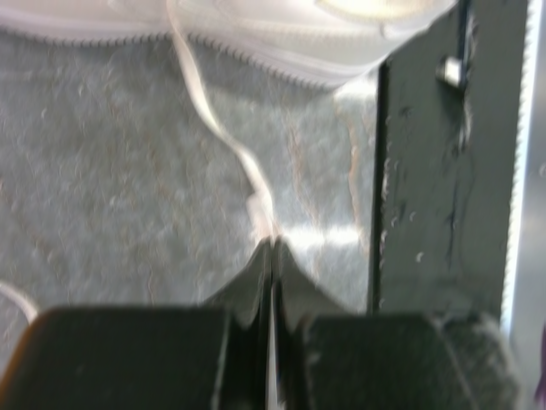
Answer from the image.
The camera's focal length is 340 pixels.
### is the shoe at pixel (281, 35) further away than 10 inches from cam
No.

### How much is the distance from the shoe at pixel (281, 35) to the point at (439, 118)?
Roughly 6.1 inches in a straight line.

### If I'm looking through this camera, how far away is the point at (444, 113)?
9.9 inches.

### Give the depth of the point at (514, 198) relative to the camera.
Its depth is about 10.8 inches.

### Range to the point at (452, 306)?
Roughly 10.8 inches.

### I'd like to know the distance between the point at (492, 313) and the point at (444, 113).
Roughly 6.9 inches.

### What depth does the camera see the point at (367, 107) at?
The camera is 9.5 inches from the point at (367, 107).

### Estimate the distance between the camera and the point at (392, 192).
The point at (392, 192) sits about 9.9 inches away.

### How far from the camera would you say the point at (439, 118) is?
About 9.9 inches from the camera.

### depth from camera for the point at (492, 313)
Close to 11.2 inches.

